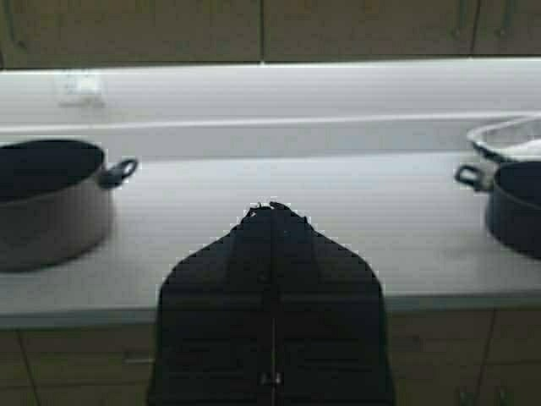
the spot at pixel (454, 95) compared to the spot at pixel (139, 363), nearer	spot at pixel (139, 363)
the spot at pixel (360, 129) distance to camera (m)	1.211
camera depth of the spot at pixel (24, 207) (m)	0.787
distance from the spot at pixel (360, 129) to the spot at pixel (24, 207) (m)	0.706
